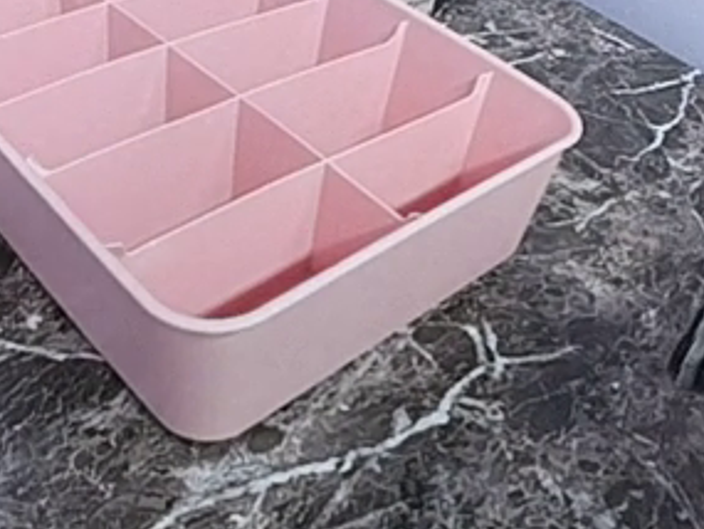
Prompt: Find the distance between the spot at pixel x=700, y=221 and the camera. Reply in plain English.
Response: Around 49.3 cm.

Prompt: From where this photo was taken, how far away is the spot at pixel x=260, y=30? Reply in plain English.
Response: The depth is 45.2 cm.

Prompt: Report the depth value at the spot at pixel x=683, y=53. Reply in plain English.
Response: Somewhere near 73.2 cm.

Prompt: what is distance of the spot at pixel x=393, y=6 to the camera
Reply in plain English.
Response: About 44.5 cm.

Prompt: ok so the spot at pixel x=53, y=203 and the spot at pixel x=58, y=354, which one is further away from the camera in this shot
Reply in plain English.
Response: The spot at pixel x=58, y=354 is the farther one.

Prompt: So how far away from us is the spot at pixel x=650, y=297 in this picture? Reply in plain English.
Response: Estimated at 43.6 cm.

